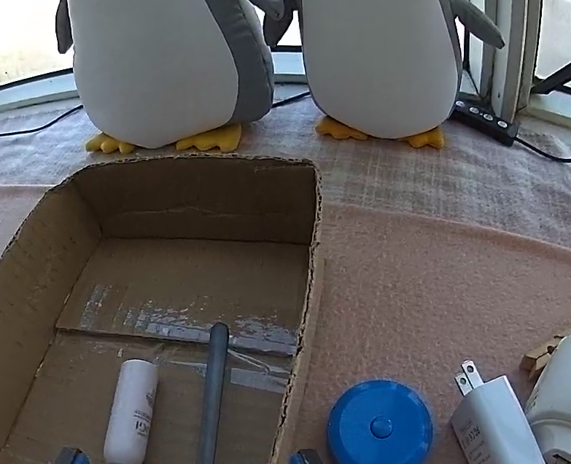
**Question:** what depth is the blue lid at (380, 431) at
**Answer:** 7.2 inches

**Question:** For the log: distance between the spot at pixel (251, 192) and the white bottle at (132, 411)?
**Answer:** 5.4 inches

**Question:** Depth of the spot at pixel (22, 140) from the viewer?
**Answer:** 18.3 inches

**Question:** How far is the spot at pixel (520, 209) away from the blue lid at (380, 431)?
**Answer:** 8.0 inches

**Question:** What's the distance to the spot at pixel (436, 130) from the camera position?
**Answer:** 13.9 inches

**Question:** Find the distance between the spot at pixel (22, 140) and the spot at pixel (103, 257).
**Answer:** 11.4 inches

